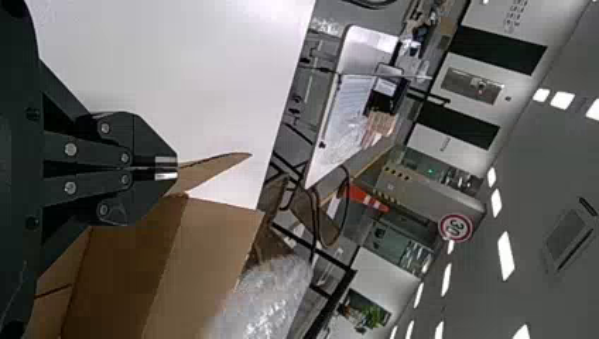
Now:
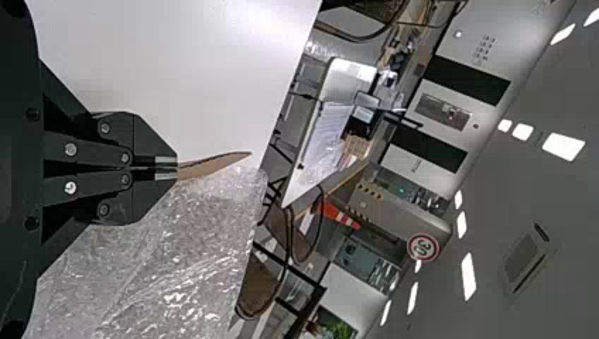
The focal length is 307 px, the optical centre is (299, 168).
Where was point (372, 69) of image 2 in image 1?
[392, 39]
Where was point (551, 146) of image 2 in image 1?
[596, 113]
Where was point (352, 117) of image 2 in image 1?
[374, 92]
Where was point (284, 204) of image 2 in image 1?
[307, 185]
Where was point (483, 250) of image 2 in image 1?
[522, 228]
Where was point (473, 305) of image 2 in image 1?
[513, 285]
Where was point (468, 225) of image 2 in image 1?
[503, 203]
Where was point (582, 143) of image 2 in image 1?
out of view
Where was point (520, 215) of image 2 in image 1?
[562, 189]
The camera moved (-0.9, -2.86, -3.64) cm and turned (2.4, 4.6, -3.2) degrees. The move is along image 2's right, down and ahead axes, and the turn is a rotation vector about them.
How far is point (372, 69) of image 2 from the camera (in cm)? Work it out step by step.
Same point in image 1: (392, 39)
Lens distortion: small
Without the rotation = (392, 39) rotated by (-2.4, -4.6, 3.2) degrees = (371, 61)
Shift in y = 61 - 69 = -8 px, too small to triangulate
Estimated depth ≈ 140.0 cm
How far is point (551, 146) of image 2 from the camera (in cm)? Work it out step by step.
Same point in image 1: (596, 113)
Lens distortion: small
Without the rotation = (596, 113) rotated by (-2.4, -4.6, 3.2) degrees = (552, 144)
Shift in y = 144 - 146 = -2 px, too small to triangulate
Estimated depth ≈ 447.4 cm
